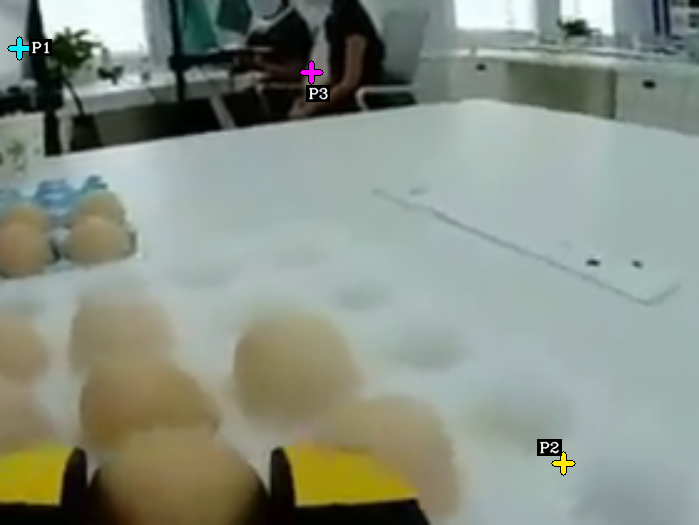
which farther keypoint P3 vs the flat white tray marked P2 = keypoint P3
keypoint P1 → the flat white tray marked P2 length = 91cm
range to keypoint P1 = 72cm
